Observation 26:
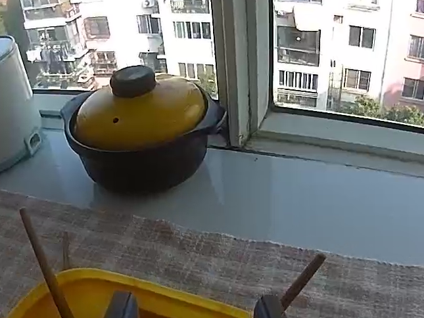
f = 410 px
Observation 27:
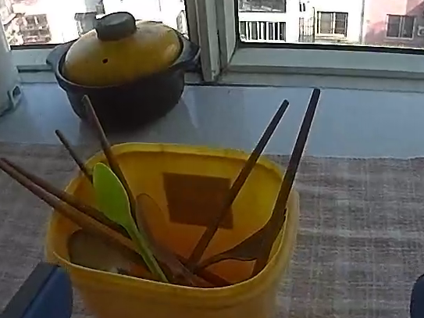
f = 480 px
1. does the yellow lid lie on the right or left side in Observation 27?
left
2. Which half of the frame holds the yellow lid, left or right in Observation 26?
left
